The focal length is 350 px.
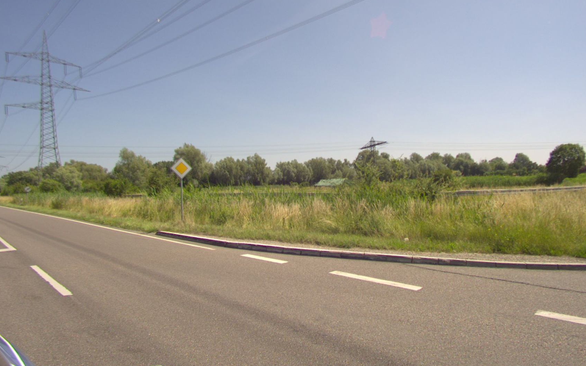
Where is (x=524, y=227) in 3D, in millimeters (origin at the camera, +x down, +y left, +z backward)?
(989, -5307, -7912)

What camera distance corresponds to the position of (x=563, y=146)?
64170mm

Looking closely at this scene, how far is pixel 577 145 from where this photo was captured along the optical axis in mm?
63860

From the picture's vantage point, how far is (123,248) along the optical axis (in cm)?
964

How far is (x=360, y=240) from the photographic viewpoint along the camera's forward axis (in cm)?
863

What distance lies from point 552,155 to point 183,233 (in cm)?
7522

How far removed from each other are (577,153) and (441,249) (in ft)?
245

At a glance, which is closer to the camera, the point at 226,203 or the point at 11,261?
the point at 11,261

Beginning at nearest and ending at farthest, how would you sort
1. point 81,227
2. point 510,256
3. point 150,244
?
1. point 510,256
2. point 150,244
3. point 81,227

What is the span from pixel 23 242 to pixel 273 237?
805 centimetres

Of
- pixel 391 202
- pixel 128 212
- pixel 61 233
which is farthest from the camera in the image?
pixel 128 212

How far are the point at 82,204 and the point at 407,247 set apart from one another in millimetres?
27531

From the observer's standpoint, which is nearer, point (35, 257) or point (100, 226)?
point (35, 257)

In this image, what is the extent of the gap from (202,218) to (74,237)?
477cm

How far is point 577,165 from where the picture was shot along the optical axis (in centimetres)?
6275

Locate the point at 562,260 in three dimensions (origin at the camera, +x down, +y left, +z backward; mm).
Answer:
(1432, -5133, -6566)

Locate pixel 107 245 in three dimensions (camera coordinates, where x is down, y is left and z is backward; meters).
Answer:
(1.80, 5.47, -10.22)

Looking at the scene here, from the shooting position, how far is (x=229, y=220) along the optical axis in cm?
1350

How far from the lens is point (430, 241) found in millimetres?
8432

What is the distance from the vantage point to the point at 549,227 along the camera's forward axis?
7.96m

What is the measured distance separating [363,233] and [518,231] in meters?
3.68

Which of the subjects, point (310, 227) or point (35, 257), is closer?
point (35, 257)

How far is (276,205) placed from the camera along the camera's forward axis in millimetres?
14585
